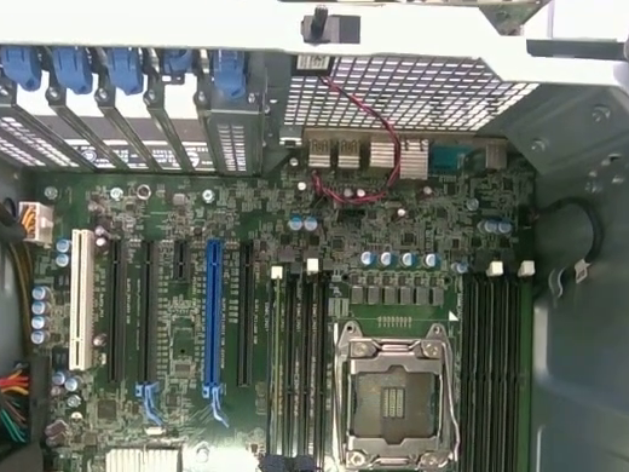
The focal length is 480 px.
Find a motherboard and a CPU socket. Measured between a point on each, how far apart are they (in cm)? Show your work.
Motherboard: pixel (225, 323), depth ~ 30.5 cm
CPU socket: pixel (394, 396), depth ~ 30.4 cm
Difference in the image plane ~ 11.8 cm
Depth difference = 30.5 - 30.4 = 0.1 cm
Distance = sqrt(difference in the image plane**2 + depth difference**2) = sqrt(11.8**2 + 0.1**2) = 11.8 cm
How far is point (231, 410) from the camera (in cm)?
30.4
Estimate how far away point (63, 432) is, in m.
0.301
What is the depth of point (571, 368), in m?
0.276
